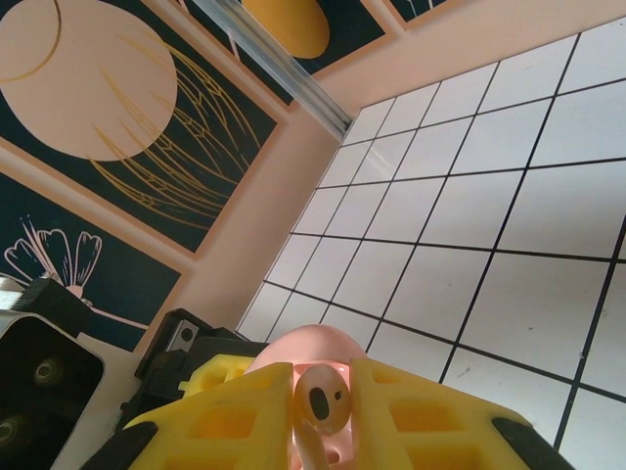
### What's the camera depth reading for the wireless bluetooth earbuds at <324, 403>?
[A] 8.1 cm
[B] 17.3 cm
A

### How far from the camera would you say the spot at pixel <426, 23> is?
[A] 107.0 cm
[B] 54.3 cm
B

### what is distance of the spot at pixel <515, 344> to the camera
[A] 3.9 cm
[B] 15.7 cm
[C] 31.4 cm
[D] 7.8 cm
C

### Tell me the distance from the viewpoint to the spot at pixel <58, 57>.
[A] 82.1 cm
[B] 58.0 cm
B

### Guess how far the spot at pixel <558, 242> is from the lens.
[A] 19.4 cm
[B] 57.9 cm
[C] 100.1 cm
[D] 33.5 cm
D

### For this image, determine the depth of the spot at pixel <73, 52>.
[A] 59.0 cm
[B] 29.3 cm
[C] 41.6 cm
A

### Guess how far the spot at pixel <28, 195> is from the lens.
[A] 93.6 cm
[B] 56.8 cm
B

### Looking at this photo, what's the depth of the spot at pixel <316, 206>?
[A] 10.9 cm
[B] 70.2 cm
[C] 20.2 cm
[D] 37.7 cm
B

